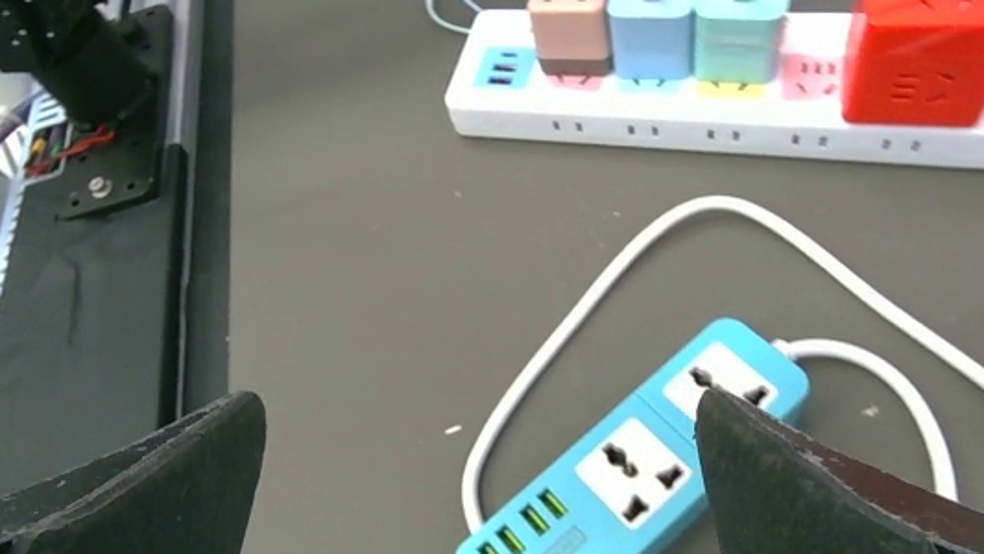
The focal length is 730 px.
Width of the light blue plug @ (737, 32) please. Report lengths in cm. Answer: 4.0 cm.
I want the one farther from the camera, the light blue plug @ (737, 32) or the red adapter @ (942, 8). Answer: The light blue plug.
